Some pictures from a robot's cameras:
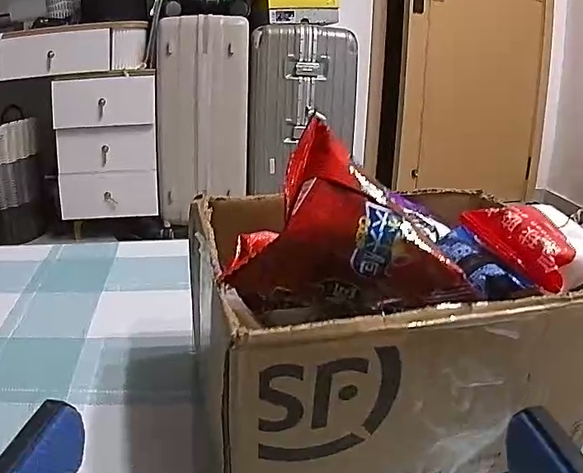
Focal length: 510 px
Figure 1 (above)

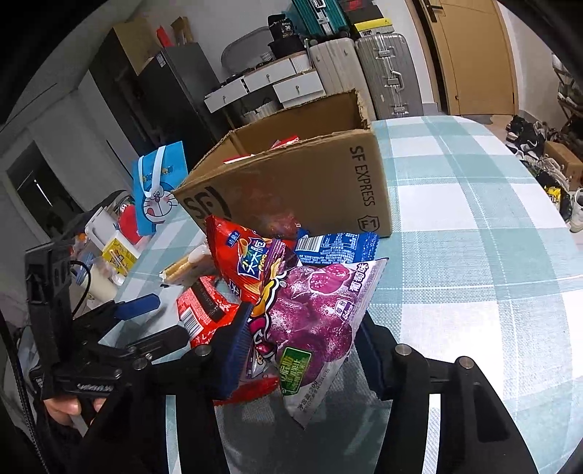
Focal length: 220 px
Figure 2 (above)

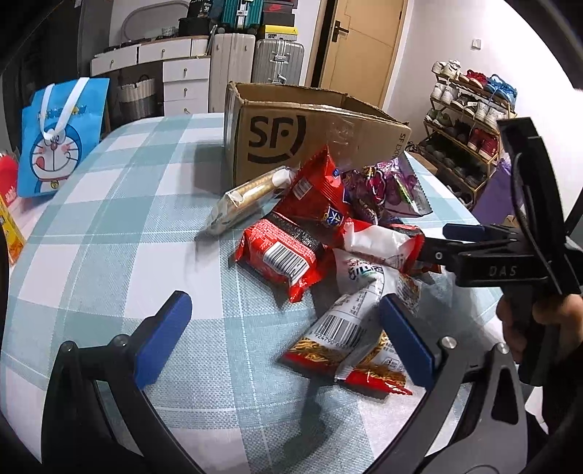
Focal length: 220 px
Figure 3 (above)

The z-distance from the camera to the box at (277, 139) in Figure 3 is 19.2 cm.
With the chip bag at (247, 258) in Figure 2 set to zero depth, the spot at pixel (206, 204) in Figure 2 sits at 3.6 cm.
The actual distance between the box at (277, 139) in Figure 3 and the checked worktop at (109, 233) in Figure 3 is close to 18.5 cm.
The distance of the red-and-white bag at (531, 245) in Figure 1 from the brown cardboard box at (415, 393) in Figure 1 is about 8.8 cm.
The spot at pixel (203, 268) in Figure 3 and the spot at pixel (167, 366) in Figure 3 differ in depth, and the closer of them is the spot at pixel (167, 366) in Figure 3.
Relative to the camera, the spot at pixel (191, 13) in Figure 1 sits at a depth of 153.3 cm.
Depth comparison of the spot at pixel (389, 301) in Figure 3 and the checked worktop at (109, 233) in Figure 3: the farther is the checked worktop at (109, 233) in Figure 3.
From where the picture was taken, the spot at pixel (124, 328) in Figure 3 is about 11.4 cm away.
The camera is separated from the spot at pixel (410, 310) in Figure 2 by 14.0 cm.
